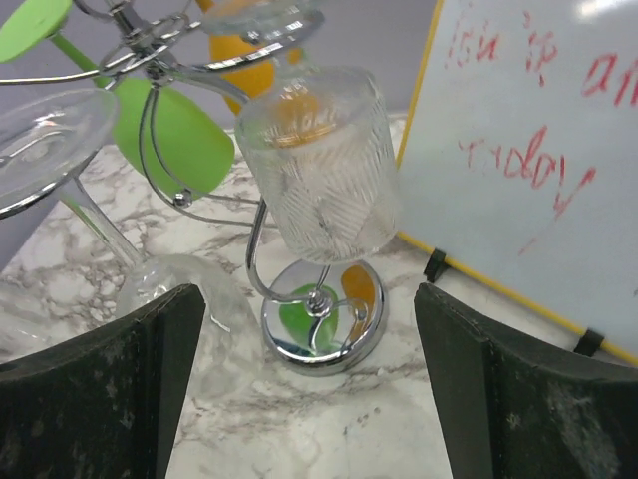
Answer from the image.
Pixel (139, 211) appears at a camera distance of 0.69m.
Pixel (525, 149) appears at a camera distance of 0.34m.
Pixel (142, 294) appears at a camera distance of 0.20m.
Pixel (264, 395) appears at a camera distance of 0.41m.
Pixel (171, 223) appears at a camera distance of 0.64m.
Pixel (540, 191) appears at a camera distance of 0.33m.
